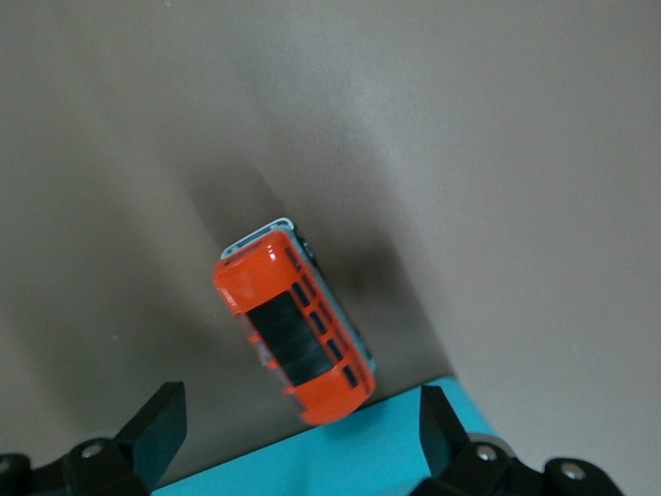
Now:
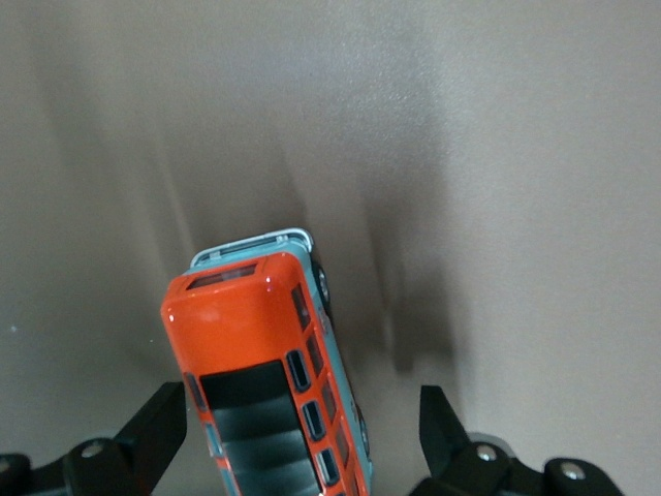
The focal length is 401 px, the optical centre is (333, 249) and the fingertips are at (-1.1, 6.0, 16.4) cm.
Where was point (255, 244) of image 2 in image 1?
[258, 234]
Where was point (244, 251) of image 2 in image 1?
[252, 239]
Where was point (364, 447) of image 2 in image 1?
[363, 349]
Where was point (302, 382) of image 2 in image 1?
[304, 300]
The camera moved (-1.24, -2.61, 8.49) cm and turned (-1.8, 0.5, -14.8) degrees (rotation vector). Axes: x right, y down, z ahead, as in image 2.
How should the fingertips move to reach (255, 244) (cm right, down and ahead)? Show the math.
Match in image 1: (258, 234)
Lens distortion: small
With the camera's turn undone = (258, 234) rotated by (1.8, -0.5, 14.8) degrees = (262, 202)
Parallax in y = 202 − 244 = -42 px
Pixels from centre = 202 − 249 = -47 px
Depth = (focal length × move down − pixels from centre × move ahead) / parallax = (401 × (-2.61) − (-47) × 8.49) / (-42) = (-1046.61 − (-399.03)) / (-42) = -647.58 / (-42) = 15.4 cm
Right of the camera = (x − centre x) × depth / focal length = (255 − 333) × 15.4 / 401 = -3.0 cm
Down from the camera = (y − centre y) × depth / focal length = (244 − 249) × 15.4 / 401 = -0.2 cm
Offset = (right, down, depth) − fingertips = (-3.0, -0.2, 15.4) − (-1.1, 6.0, 16.4) = (-1.9, -6.2, -1.0) cm
Would the fingertips close on that exact spot? no
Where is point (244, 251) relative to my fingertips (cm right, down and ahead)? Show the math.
Match in image 1: (252, 239)
Lens distortion: small
With the camera's turn undone = (252, 239) rotated by (1.8, -0.5, 14.8) degrees = (255, 206)
Parallax in y = 206 − 251 = -45 px
Pixels from centre = 206 − 249 = -43 px
Depth = (focal length × move down − pixels from centre × move ahead) / parallax = (401 × (-2.61) − (-43) × 8.49) / (-45) = (-1046.61 − (-365.07)) / (-45) = -681.54 / (-45) = 15.1 cm
Right of the camera = (x − centre x) × depth / focal length = (244 − 333) × 15.1 / 401 = -3.4 cm
Down from the camera = (y − centre y) × depth / focal length = (251 − 249) × 15.1 / 401 = 0.1 cm
Offset = (right, down, depth) − fingertips = (-3.4, 0.1, 15.1) − (-1.1, 6.0, 16.4) = (-2.3, -5.9, -1.3) cm
Would the fingertips close on that exact spot? no
